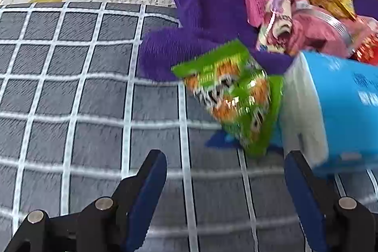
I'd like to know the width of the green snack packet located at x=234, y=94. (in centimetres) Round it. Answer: 5 cm
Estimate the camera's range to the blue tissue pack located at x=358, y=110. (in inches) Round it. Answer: 6 in
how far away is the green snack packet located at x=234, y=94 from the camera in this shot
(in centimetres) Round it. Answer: 17 cm
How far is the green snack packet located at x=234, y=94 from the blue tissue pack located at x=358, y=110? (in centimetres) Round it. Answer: 9 cm
